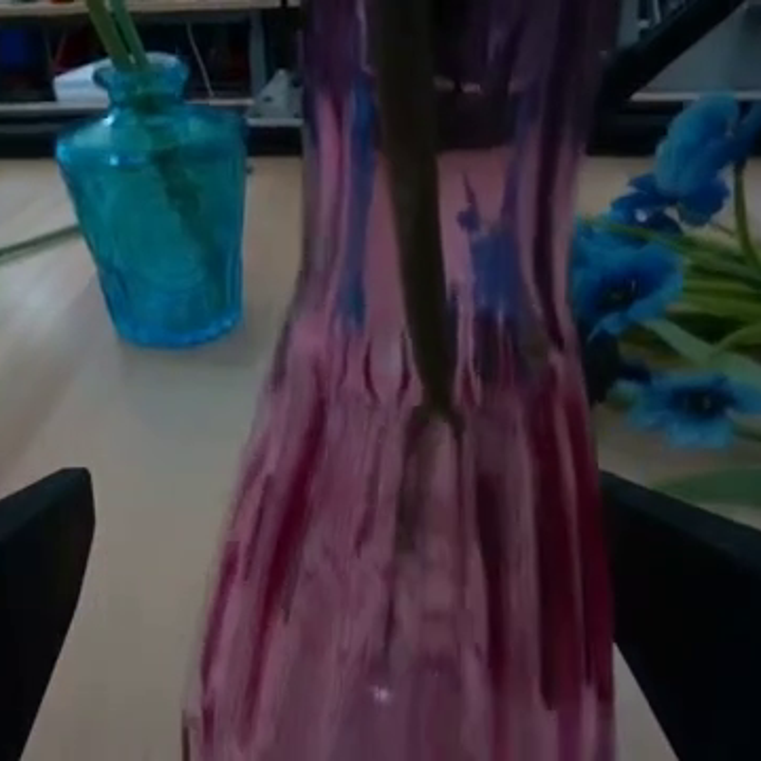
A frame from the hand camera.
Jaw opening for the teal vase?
Just about 62 mm.
